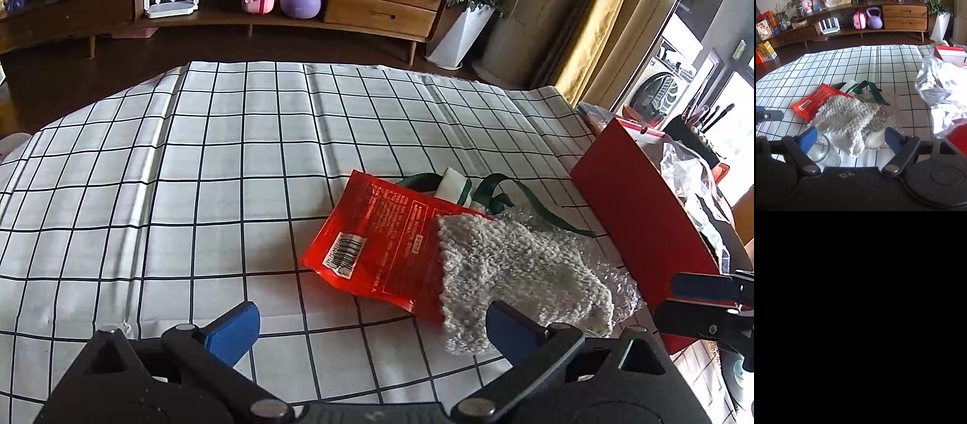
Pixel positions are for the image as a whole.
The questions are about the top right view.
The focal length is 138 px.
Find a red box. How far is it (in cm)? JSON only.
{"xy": [965, 137], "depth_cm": 15.0}
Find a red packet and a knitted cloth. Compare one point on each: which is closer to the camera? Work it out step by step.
Red packet: pixel (816, 103), depth ≈ 34.4 cm
Knitted cloth: pixel (844, 115), depth ≈ 27.1 cm
Depths: 27.1 < 34.4
Closer to the camera: knitted cloth
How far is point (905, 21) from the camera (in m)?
1.277
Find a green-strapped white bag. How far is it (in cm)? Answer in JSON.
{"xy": [860, 87], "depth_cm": 34.3}
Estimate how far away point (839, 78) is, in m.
0.428
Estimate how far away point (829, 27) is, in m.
1.686
